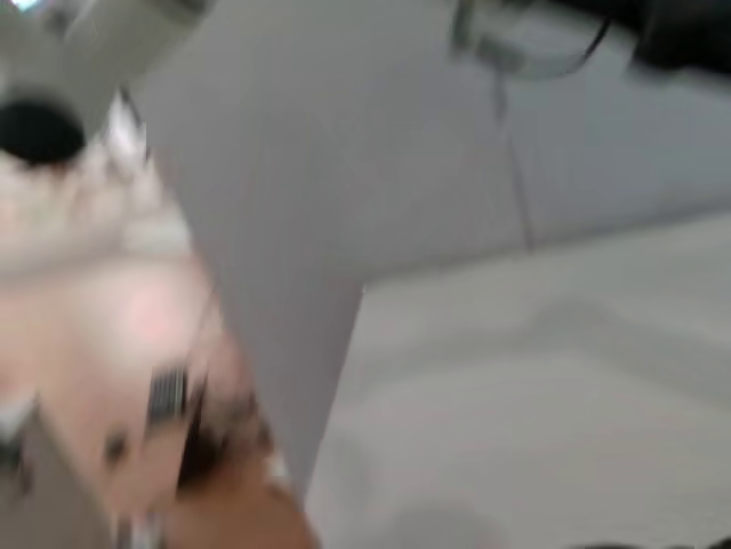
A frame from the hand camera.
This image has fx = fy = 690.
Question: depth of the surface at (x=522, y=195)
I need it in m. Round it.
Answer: 0.84 metres

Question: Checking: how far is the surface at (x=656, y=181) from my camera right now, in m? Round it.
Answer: 0.81 metres

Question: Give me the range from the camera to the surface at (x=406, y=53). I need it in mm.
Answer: 782 millimetres

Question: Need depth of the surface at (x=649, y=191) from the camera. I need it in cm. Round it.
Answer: 82 centimetres

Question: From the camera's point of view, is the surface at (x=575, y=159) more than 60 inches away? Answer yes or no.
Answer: no

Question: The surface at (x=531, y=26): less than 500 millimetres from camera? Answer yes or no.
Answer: no

